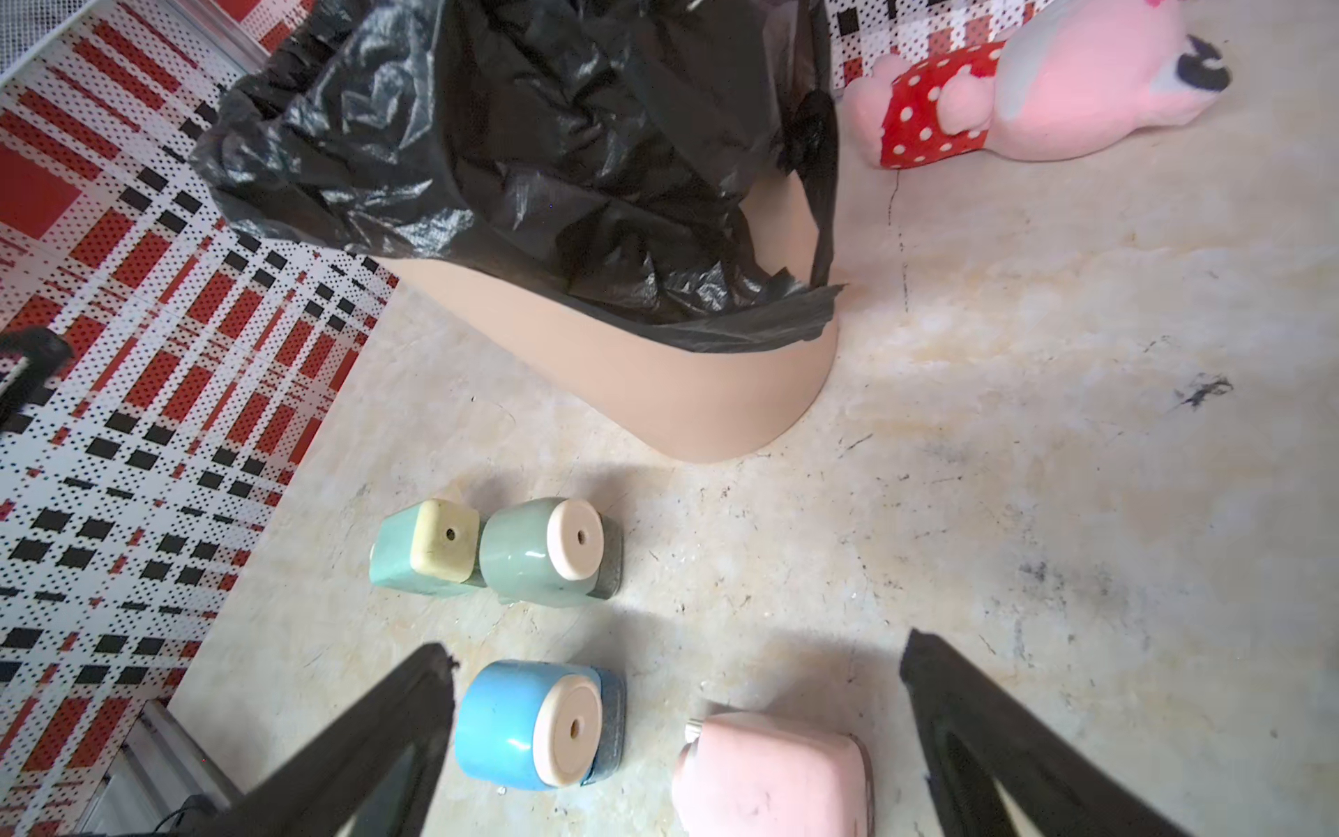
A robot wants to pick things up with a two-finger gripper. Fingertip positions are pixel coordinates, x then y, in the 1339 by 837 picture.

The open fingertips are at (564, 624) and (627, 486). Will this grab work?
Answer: No

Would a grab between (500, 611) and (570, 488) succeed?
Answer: Yes

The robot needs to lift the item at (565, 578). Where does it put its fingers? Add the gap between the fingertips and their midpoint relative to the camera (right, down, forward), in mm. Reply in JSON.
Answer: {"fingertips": [[547, 617], [564, 488]], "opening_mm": 82, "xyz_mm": [-81, 88, 322]}

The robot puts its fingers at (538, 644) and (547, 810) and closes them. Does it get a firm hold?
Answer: Yes

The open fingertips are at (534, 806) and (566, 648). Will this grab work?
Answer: Yes

